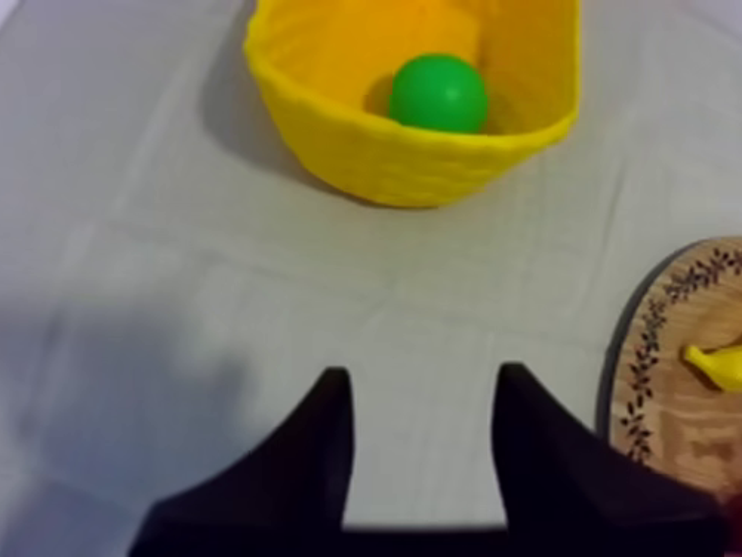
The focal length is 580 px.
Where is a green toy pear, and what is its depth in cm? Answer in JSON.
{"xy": [437, 92], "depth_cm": 35.2}
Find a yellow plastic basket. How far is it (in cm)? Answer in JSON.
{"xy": [408, 162], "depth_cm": 30.7}
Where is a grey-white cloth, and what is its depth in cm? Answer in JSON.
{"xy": [141, 267], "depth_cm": 34.9}
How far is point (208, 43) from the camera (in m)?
0.405
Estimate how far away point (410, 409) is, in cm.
35.7
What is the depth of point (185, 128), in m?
0.382
